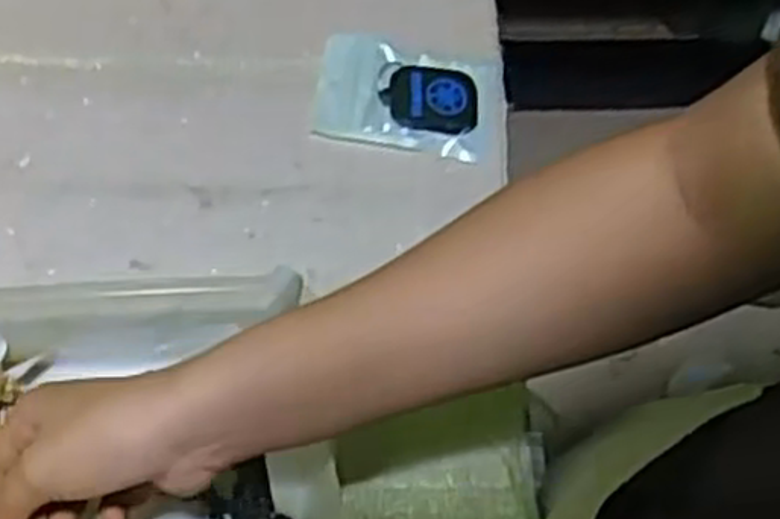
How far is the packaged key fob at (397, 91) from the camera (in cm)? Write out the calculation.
Edges: (316, 82), (504, 114)
Real size ≈ 10.8 cm
Size in the image = √((504 − 316)² + (114 − 82)²) = 191 px
Focal length ≈ 1110 px
Distance from the camera = focal length × real size / size in the image = 1110 × 10.8 / 191 = 62.8 cm
